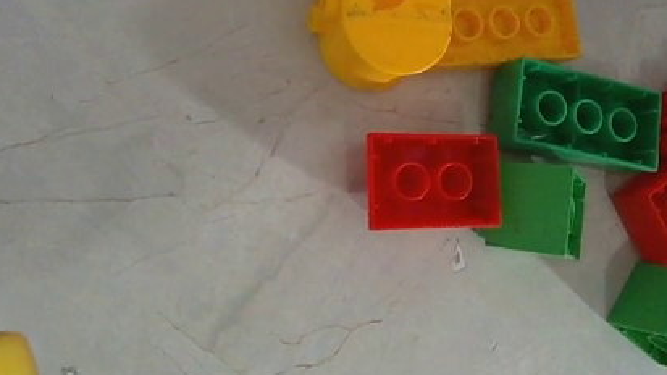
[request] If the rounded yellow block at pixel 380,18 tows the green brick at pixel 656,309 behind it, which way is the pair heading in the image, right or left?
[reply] Left
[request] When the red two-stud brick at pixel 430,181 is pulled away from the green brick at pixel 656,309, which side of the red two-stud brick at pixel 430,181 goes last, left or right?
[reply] Right
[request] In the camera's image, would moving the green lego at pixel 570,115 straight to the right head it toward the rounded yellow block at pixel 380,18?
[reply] No
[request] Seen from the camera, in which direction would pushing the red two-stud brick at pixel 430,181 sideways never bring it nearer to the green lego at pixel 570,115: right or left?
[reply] Left
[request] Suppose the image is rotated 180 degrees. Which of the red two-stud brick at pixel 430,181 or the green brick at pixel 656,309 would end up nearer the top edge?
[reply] The green brick
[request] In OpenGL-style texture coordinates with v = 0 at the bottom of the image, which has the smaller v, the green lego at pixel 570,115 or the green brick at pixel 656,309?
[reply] The green brick
